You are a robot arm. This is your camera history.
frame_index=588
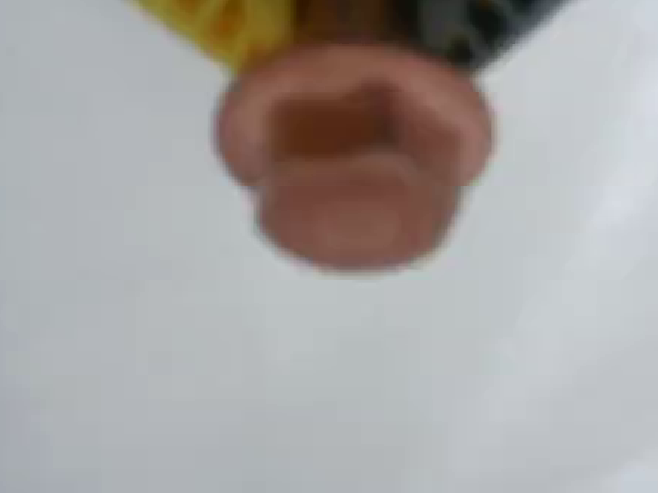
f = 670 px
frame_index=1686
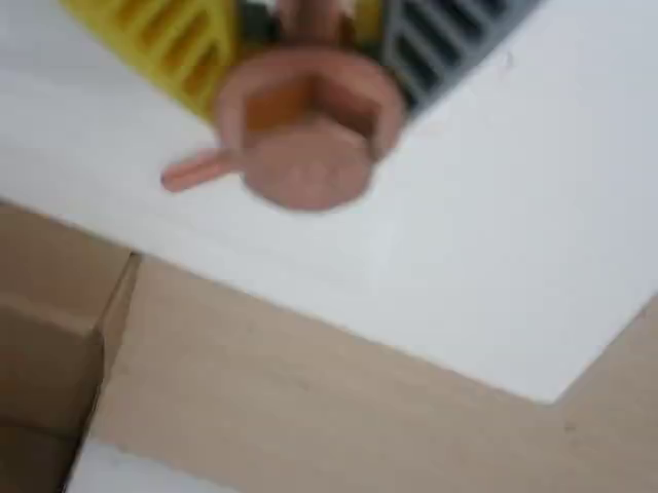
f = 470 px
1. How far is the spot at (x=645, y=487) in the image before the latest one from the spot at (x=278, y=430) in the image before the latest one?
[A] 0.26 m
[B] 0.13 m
[B] 0.13 m
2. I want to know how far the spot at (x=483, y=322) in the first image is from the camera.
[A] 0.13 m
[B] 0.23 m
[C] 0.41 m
[B] 0.23 m
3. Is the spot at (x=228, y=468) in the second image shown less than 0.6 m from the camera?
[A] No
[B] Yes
[B] Yes
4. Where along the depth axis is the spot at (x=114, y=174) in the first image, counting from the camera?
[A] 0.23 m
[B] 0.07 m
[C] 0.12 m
[A] 0.23 m
